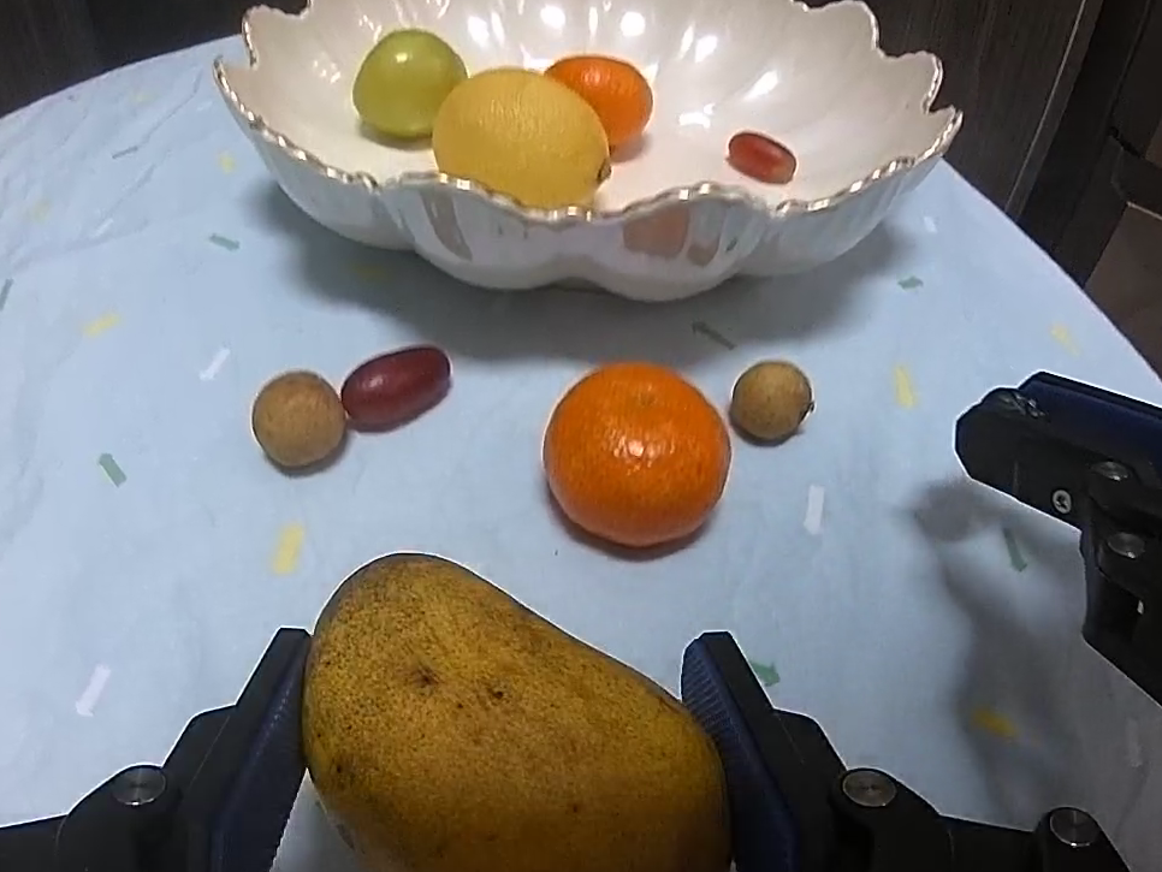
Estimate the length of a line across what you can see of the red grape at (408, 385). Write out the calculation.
Physical size ≈ 3.3 cm
Edges: (343, 405), (452, 373)
Size in the image = √((452 − 343)² + (405 − 373)²) = 114 px
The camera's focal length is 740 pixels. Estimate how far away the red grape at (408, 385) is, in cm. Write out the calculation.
Depth = focal length × physical size ÷ size in the image = 740 × 3.3 ÷ 114 = 21.4 cm
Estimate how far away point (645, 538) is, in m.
0.170
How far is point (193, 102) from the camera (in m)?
0.349
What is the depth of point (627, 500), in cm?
16.4
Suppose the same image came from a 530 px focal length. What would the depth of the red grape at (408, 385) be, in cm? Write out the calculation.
Depth = focal length × physical size ÷ size in the image = 530 × 3.3 ÷ 114 = 15.3 cm
